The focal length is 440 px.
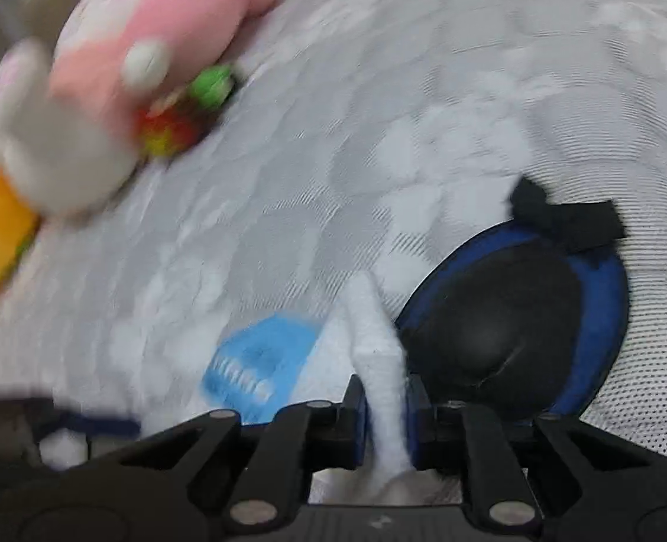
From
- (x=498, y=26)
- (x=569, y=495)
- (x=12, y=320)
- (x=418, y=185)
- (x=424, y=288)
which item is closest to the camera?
(x=569, y=495)

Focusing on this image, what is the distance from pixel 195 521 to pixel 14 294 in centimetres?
63.9

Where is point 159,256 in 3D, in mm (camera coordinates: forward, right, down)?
(353, -148, -13)

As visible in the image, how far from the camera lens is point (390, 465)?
4.58 inches

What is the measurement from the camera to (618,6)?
263mm

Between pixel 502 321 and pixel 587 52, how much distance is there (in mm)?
229

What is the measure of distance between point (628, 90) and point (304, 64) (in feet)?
1.012

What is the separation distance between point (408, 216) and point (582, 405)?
5.62 inches

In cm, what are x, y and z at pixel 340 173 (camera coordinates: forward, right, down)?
(30.1, 0.4, -6.8)

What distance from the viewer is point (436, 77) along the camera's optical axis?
309 mm

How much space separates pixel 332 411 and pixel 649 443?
0.454 feet

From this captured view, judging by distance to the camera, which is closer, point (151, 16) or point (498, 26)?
point (498, 26)

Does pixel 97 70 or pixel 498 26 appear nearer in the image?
pixel 498 26

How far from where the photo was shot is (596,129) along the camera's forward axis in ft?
0.719

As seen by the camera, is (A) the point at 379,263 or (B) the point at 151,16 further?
(B) the point at 151,16

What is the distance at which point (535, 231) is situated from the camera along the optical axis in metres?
0.189

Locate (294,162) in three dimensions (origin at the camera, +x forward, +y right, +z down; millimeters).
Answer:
(333, -31, -84)

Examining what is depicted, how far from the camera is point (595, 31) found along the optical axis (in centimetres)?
26.0

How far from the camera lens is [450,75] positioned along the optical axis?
0.993 feet

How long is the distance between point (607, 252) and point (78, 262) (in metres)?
0.488

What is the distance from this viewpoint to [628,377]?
0.153m

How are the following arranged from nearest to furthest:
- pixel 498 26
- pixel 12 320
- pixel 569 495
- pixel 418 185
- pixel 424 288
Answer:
pixel 569 495, pixel 424 288, pixel 418 185, pixel 498 26, pixel 12 320

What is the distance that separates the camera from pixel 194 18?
1.379ft
